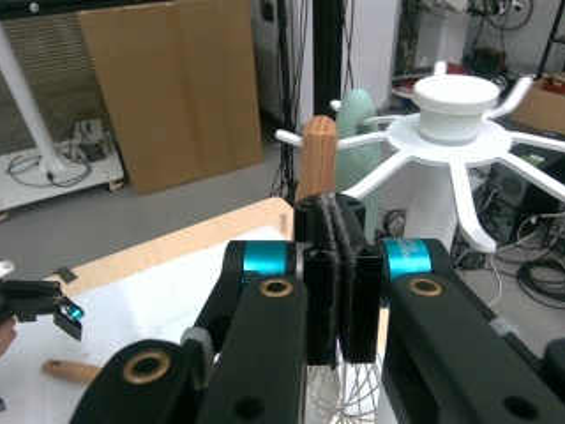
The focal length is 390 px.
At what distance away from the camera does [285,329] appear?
0.060m

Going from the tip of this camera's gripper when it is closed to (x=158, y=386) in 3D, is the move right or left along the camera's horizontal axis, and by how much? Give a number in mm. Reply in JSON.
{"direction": "left", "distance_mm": 26}

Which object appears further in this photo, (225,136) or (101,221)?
(225,136)

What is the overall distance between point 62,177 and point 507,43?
319.4 cm

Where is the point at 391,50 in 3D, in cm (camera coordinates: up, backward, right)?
(101.3, -239.0, 68.1)

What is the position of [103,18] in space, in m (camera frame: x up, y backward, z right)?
(0.783, -1.549, -0.725)

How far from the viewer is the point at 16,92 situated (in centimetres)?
186.4

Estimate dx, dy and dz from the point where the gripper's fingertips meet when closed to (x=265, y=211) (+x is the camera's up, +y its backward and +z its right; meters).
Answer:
(0.008, -0.716, -0.046)

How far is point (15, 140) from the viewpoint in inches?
91.81

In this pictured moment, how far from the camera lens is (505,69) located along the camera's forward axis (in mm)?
2868

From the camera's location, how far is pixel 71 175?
208.7cm

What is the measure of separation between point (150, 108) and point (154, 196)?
1.497ft

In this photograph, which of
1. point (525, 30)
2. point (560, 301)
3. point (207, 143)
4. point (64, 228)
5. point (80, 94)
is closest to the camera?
point (560, 301)

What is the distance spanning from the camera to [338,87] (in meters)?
1.431

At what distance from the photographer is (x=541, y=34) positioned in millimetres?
2649

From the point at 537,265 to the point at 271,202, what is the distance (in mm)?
1224

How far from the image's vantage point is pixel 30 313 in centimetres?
42.8

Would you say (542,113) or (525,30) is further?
(525,30)

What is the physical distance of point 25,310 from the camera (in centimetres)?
42.6

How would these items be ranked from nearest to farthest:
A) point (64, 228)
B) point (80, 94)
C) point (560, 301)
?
point (560, 301) < point (64, 228) < point (80, 94)

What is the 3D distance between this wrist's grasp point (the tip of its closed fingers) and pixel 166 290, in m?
0.576

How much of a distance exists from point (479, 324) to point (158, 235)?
1.812 m

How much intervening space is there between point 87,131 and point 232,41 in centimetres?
106.4

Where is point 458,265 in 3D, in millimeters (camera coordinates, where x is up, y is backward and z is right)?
(-213, -1505, 694)

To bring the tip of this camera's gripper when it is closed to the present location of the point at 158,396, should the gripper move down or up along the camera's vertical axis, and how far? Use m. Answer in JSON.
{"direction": "down", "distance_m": 0.017}

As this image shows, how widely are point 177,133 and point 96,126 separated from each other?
69.4 cm

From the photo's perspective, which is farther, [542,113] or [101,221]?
[542,113]
